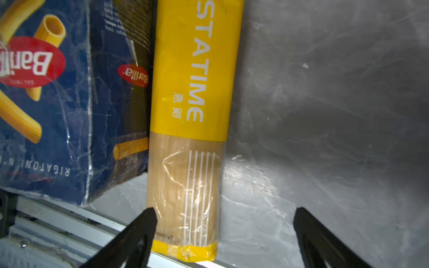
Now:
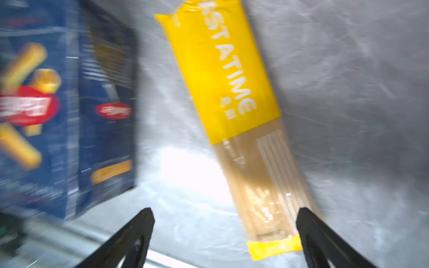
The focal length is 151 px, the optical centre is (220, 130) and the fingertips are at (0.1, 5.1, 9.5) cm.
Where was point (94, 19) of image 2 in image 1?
out of view
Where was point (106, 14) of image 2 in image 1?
out of view
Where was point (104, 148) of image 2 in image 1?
[122, 120]
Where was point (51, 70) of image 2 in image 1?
[53, 17]
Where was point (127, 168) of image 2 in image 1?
[144, 146]
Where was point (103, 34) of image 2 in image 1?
out of view
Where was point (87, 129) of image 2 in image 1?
[101, 94]
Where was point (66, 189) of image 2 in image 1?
[76, 167]
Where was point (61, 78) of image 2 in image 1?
[66, 28]
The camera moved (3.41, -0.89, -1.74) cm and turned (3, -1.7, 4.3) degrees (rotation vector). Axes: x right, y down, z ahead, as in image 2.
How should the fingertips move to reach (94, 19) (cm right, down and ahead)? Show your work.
Same point in image 1: out of view, so can't triangulate
Estimated depth ~ 13.7 cm
Right of the camera ~ -11.5 cm
Down from the camera ~ -9.5 cm
Offset = (right, down, depth) - fingertips = (-11.5, -9.5, 13.7) - (0.1, 5.1, 9.5) = (-11.6, -14.6, 4.2) cm
Between the fingers? no
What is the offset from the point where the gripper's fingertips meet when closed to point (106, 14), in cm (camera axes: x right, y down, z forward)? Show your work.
Same point in image 1: out of view, so can't triangulate
Estimated depth ~ 15.0 cm
Right of the camera ~ -11.4 cm
Down from the camera ~ -10.8 cm
Offset = (right, down, depth) - fingertips = (-11.4, -10.8, 15.0) - (0.1, 5.1, 9.5) = (-11.5, -15.9, 5.5) cm
Between the fingers? no
